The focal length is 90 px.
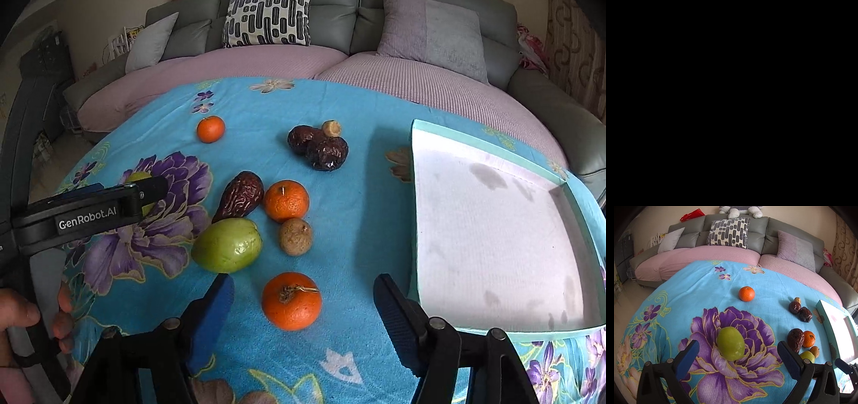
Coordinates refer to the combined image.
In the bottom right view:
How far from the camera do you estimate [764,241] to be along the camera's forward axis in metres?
0.73

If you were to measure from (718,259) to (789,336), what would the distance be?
19.41 inches

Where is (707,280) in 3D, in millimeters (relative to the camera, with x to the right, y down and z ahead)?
(-89, -99, 258)

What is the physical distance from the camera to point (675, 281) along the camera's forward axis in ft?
0.77

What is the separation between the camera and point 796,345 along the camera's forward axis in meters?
0.13

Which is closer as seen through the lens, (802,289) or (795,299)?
(795,299)

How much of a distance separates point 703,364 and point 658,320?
5.17 inches

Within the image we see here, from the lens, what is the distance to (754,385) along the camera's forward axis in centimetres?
10.2

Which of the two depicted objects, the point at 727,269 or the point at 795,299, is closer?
the point at 795,299

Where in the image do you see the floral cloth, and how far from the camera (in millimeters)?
[699,291], 221 millimeters

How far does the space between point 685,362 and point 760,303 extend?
194mm

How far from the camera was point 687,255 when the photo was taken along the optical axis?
1.644 feet

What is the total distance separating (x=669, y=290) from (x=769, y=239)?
39.33 inches

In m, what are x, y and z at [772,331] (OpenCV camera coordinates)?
(0.065, 0.034, 0.167)

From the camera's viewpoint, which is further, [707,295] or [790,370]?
[707,295]

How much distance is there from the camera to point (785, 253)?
1.920 feet

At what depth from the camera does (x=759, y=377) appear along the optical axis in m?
0.11

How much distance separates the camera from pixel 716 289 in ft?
0.77
